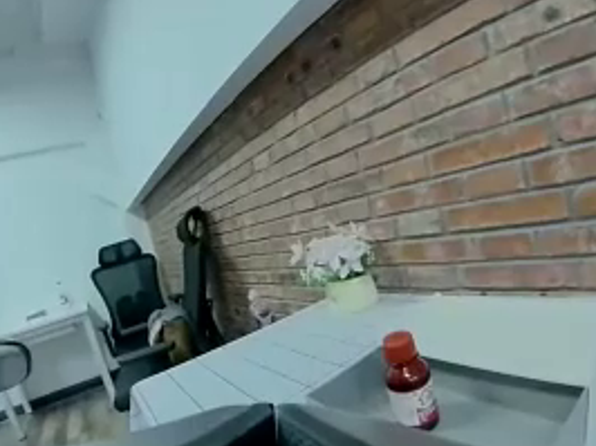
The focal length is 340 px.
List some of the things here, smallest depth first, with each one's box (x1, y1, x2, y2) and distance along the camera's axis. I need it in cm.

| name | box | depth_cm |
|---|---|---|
| red bottle | [383, 332, 439, 430] | 29.4 |
| white flower pot | [325, 273, 379, 312] | 73.4 |
| black office chair | [177, 208, 224, 354] | 163.3 |
| black office chair | [92, 240, 170, 412] | 260.3 |

